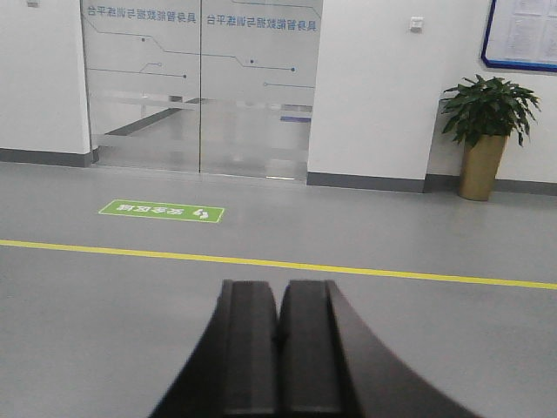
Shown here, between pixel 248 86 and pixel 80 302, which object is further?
pixel 248 86

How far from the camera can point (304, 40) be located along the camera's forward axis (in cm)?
316.1

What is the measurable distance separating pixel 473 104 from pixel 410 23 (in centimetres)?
71.6

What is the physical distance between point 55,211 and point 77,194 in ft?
0.986

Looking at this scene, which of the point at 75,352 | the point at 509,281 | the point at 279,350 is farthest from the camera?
the point at 509,281

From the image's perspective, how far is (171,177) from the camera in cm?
335.6

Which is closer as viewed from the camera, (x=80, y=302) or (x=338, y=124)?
(x=80, y=302)

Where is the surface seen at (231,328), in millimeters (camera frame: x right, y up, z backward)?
(-10, -30, -99)

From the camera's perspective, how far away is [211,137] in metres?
3.405

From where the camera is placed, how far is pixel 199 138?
3.421 metres

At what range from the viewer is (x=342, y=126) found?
325.3 cm

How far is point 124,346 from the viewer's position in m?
1.461

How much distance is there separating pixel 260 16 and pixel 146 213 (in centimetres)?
164.9

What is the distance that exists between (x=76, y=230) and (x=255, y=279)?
1.076m

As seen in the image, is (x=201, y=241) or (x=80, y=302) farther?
(x=201, y=241)

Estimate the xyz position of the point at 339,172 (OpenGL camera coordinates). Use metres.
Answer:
(0.486, 0.184, -3.357)

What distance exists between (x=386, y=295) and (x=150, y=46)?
98.84 inches

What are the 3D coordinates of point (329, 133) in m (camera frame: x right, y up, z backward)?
(0.395, 0.479, -3.275)

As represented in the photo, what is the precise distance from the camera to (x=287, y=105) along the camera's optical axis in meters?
3.303

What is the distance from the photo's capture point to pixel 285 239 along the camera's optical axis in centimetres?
236.2

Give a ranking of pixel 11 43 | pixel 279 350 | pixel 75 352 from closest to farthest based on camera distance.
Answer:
pixel 279 350
pixel 75 352
pixel 11 43

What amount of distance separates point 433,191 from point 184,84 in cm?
211.5

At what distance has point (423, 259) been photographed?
7.361ft
